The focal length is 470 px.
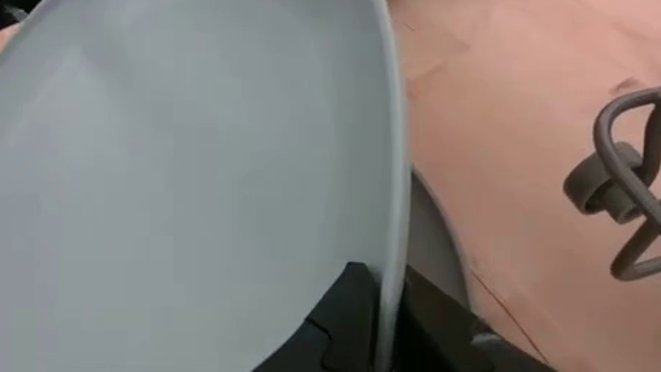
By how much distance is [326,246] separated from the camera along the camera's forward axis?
0.13 m

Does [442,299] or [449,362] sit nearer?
[449,362]

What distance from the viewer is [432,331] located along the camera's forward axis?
0.231 feet

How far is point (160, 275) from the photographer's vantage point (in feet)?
0.54

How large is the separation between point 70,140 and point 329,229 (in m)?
0.13

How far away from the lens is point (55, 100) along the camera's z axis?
0.20 meters

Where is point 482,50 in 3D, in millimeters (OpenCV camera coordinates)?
(89, -78, 269)

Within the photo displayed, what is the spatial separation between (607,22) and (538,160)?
0.12 meters

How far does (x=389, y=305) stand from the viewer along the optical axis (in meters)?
0.09

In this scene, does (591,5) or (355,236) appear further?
(591,5)

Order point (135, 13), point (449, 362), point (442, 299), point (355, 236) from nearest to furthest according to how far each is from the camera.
point (449, 362) → point (442, 299) → point (355, 236) → point (135, 13)

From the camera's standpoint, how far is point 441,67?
264mm

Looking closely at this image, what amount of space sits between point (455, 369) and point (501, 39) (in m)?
0.25

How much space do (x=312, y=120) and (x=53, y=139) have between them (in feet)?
0.42

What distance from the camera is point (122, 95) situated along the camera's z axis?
19.3cm

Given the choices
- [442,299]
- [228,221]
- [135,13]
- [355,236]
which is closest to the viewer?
[442,299]

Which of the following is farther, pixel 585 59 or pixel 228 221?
pixel 585 59

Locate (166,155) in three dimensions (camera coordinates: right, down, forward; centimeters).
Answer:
(-6.3, -1.2, 17.7)

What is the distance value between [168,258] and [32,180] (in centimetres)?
8.2

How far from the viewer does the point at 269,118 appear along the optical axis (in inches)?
6.10

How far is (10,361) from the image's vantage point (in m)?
0.17

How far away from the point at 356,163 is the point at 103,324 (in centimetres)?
11.3

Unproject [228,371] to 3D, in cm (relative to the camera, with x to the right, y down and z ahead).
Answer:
(-3.0, 5.5, 13.6)
